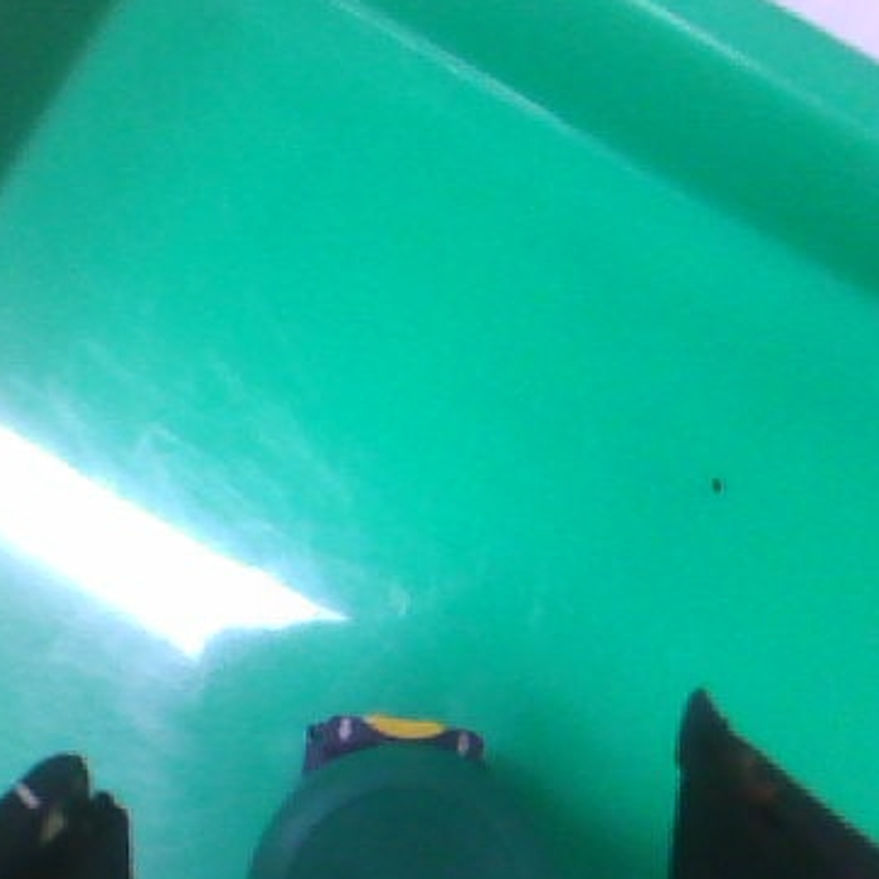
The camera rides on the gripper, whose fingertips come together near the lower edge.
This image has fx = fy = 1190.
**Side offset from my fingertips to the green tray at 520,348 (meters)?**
Roughly 0.025 meters right for the green tray at 520,348.

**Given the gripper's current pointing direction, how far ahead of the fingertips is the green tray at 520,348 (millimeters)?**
Approximately 130 millimeters.

